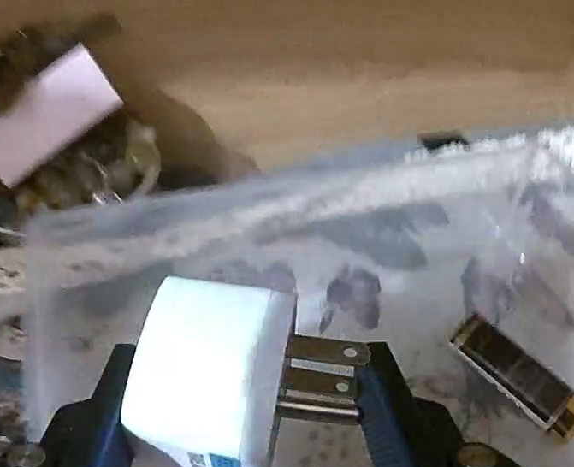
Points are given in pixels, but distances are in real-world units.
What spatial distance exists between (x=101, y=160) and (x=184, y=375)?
192 millimetres

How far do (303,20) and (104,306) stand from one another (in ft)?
0.71

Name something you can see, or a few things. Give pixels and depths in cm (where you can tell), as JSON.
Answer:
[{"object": "clear zip bag", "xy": [337, 287]}, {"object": "white plug adapter", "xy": [204, 382], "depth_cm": 9.2}]

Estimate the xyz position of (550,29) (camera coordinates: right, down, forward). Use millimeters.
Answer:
(238, -180, 404)

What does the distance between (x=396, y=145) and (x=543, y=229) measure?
128 mm

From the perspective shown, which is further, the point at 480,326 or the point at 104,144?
the point at 104,144

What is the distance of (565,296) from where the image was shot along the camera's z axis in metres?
0.28

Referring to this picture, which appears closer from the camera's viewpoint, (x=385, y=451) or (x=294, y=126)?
(x=385, y=451)

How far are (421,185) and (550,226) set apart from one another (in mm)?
95

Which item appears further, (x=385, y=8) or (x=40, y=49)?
(x=385, y=8)

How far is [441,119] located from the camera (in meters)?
0.43

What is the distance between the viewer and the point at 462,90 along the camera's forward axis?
41.5 centimetres

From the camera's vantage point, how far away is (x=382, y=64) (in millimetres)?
371

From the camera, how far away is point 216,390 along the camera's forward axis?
3.59 inches

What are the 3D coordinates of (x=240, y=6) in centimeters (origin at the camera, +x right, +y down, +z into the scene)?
(-2.7, -14.1, 30.5)

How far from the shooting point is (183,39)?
0.30 m

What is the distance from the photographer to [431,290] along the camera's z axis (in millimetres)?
276

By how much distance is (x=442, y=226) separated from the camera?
12.47 inches
